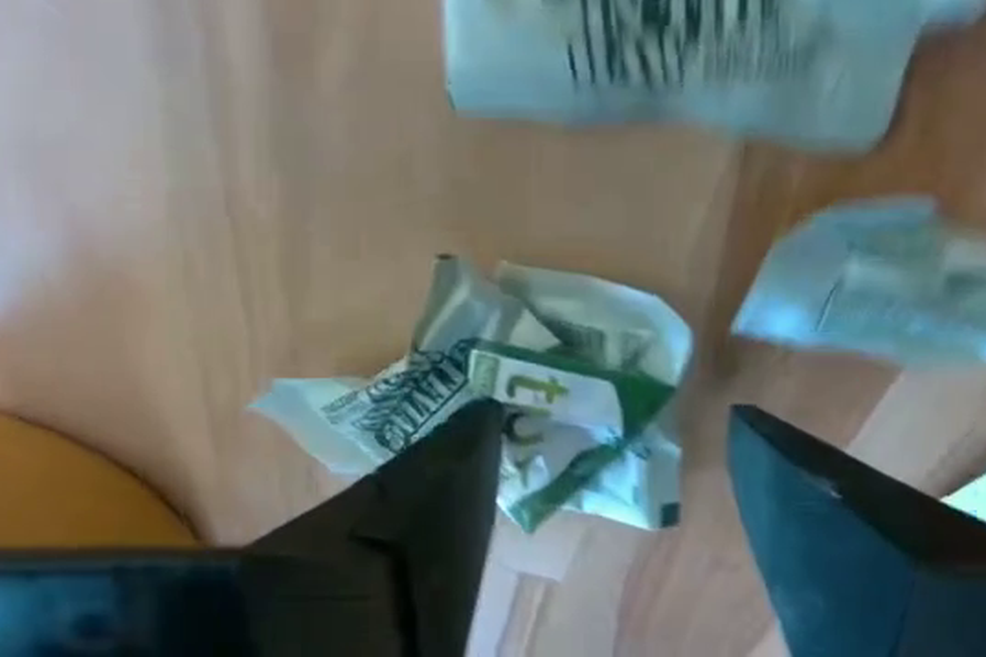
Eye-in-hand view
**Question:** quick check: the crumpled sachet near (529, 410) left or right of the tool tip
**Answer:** left

